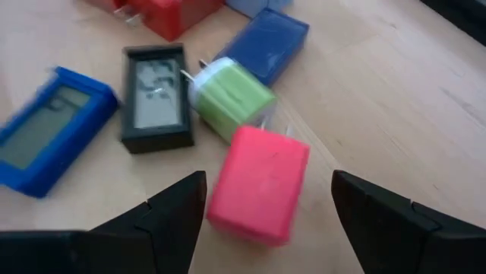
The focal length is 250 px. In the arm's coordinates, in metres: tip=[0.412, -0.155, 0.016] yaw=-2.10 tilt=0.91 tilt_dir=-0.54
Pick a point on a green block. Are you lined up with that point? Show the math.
Green block: at (232, 95)
Where the gripper would land, going straight down: (268, 180)
Gap right in the picture ≈ -0.017 m
Gap up in the picture ≈ 0.034 m
Picture right, in the arm's axes = (cos(yaw), sin(yaw)) = (cos(-2.10), sin(-2.10)) = (-0.505, -0.863)
Picture up, in the arm's axes = (-sin(yaw), cos(yaw)) = (0.863, -0.505)
Move = gap right · picture right + gap up · picture up = -0.017 · (-0.505, -0.863) + 0.034 · (0.863, -0.505) = (0.038, -0.002) m
Target = tip + move = (0.412, -0.155) + (0.038, -0.002) = (0.450, -0.157) m
Distance to move = √(0.038² + (-0.002)²) = 0.038 m
Lined up (within 0.02 m)? 0.038 ≥ 0.02, so no
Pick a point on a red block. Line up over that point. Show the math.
Red block: at (259, 183)
Where the gripper would land, going straight down: (268, 180)
Gap right in the picture ≈ -0.005 m
Gap up in the picture ≈ -0.007 m
Picture right, in the arm's axes = (cos(yaw), sin(yaw)) = (cos(-2.10), sin(-2.10)) = (-0.505, -0.863)
Picture up, in the arm's axes = (-sin(yaw), cos(yaw)) = (0.863, -0.505)
Move = gap right · picture right + gap up · picture up = -0.005 · (-0.505, -0.863) + (-0.007) · (0.863, -0.505) = (-0.004, 0.008) m
Target = tip + move = (0.412, -0.155) + (-0.004, 0.008) = (0.408, -0.147) m
Distance to move = √((-0.004)² + 0.008²) = 0.009 m
Lined up to begin with (within 0.02 m)? 0.009 < 0.02, so yes
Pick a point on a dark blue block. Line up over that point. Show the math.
Dark blue block: at (269, 37)
Where the gripper would land, going straight down: (268, 180)
Gap right in the picture ≈ 0.005 m
Gap up in the picture ≈ 0.089 m
Picture right, in the arm's axes = (cos(yaw), sin(yaw)) = (cos(-2.10), sin(-2.10)) = (-0.505, -0.863)
Picture up, in the arm's axes = (-sin(yaw), cos(yaw)) = (0.863, -0.505)
Move = gap right · picture right + gap up · picture up = 0.005 · (-0.505, -0.863) + 0.089 · (0.863, -0.505) = (0.074, -0.049) m
Target = tip + move = (0.412, -0.155) + (0.074, -0.049) = (0.486, -0.204) m
Distance to move = √(0.074² + (-0.049)²) = 0.089 m
Lined up to begin with (within 0.02 m)? 0.089 ≥ 0.02, so no
